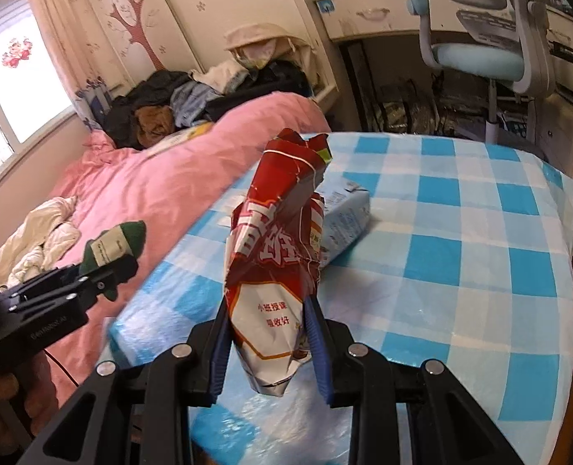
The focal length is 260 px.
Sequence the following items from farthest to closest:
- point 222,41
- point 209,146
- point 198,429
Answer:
point 222,41
point 209,146
point 198,429

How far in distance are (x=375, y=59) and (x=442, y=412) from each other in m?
1.621

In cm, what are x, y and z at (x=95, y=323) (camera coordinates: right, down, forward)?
(-26.8, 12.7, 26.9)

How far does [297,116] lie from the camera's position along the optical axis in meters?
0.583

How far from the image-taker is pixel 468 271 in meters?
0.189

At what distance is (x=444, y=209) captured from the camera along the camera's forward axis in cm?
25.0

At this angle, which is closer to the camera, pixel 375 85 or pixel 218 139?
pixel 218 139

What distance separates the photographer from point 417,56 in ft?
3.373

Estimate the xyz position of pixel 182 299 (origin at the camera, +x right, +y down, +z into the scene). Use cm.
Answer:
(-12.1, 7.8, 27.6)

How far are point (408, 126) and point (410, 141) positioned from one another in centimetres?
92.3

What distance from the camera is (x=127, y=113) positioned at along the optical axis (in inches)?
40.58

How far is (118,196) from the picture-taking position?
526mm

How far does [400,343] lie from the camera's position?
0.561 feet

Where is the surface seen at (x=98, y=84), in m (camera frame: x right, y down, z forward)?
(-1.091, -0.904, 1.015)

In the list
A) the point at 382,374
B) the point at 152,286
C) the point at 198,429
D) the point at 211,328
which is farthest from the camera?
the point at 152,286

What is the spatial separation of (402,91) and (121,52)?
1736mm

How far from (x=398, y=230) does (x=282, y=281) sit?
18.3 centimetres

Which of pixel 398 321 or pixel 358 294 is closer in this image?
pixel 398 321

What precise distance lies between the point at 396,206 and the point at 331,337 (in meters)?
0.235

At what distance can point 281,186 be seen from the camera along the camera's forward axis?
117mm

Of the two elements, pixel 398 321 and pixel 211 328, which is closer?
pixel 211 328

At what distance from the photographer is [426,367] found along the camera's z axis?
6.4 centimetres

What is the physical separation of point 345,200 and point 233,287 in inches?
6.58
